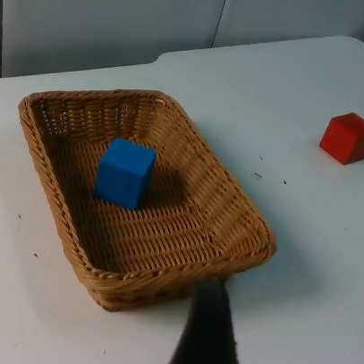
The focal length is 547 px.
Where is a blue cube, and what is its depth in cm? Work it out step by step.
Position in the image: (124, 171)
Opposite edges: (113, 203), (133, 143)
Size in the image = sqrt((133 - 113)^2 + (203 - 143)^2) = 63 px
Physical size ≈ 6.9 cm
Distance from the camera = focal length * physical size / size in the image = 547 * 6.9 / 63 = 59.9 cm
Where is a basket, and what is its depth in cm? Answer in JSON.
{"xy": [141, 194], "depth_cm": 58.1}
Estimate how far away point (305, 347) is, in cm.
51.0
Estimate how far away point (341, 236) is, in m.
0.644
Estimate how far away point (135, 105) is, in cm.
68.6
